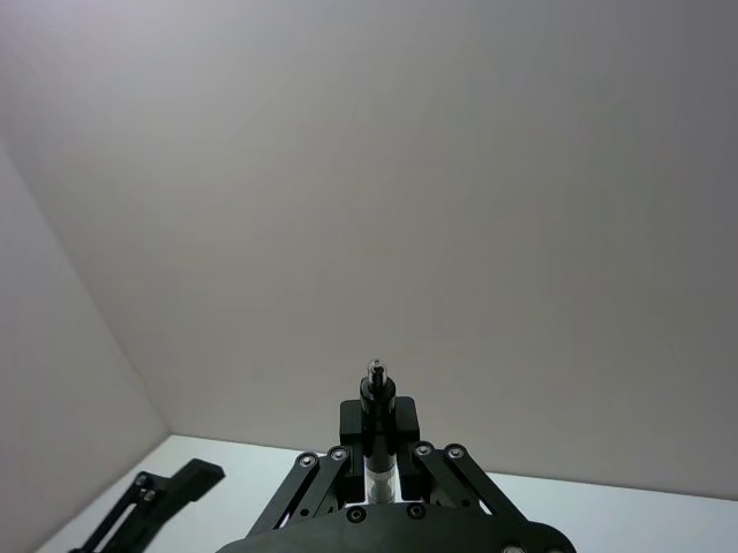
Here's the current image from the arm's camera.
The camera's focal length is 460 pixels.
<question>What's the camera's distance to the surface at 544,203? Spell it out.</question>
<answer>thirty-eight centimetres</answer>
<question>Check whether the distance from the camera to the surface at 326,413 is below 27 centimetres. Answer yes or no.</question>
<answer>no</answer>
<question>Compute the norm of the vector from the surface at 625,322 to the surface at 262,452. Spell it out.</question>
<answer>fifty-eight centimetres</answer>
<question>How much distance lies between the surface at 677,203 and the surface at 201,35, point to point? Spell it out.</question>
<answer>forty-seven centimetres</answer>
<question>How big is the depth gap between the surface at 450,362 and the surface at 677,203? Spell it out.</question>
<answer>seventeen centimetres</answer>
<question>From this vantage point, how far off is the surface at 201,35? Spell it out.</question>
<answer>forty-seven centimetres</answer>
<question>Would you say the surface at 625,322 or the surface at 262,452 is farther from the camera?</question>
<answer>the surface at 262,452</answer>
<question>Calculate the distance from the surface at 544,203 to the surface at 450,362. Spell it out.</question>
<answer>twenty-one centimetres</answer>
